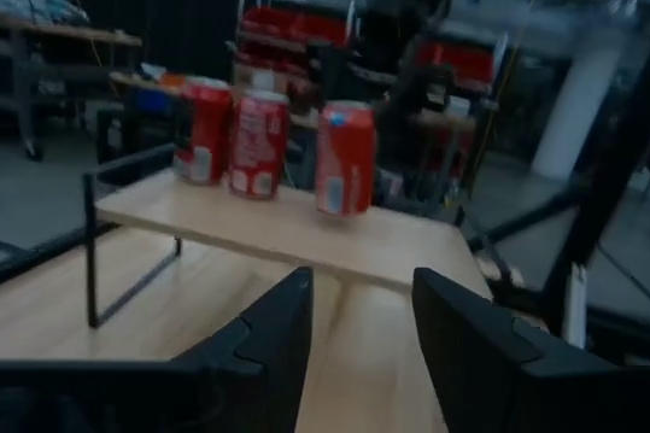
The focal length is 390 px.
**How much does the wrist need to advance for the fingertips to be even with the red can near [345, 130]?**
0.313 metres

